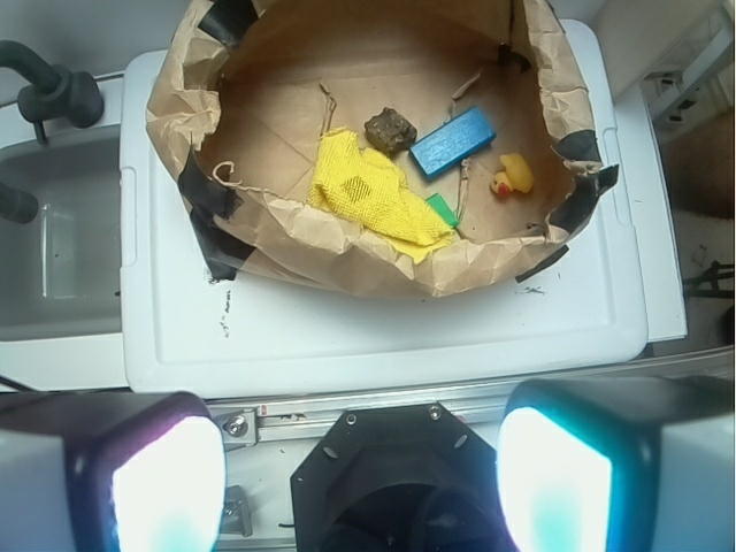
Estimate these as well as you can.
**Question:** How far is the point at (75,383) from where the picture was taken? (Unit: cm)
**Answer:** 31.2 centimeters

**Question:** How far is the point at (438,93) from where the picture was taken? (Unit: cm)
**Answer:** 29.4 centimeters

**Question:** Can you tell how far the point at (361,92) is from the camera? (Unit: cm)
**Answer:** 29.4 centimeters

